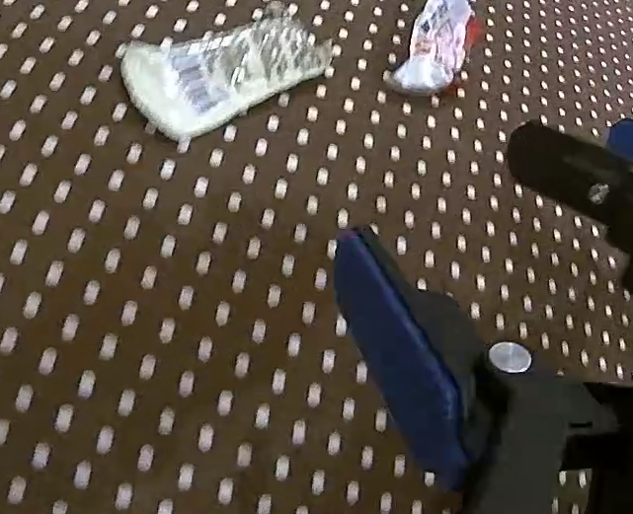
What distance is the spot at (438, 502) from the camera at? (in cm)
18.2 cm
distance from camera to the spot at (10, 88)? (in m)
0.173 m
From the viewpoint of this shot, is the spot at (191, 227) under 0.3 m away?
yes
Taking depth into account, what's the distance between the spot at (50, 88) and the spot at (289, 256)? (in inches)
3.7 in
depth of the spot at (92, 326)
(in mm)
158 mm
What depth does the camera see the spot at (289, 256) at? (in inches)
7.6 in
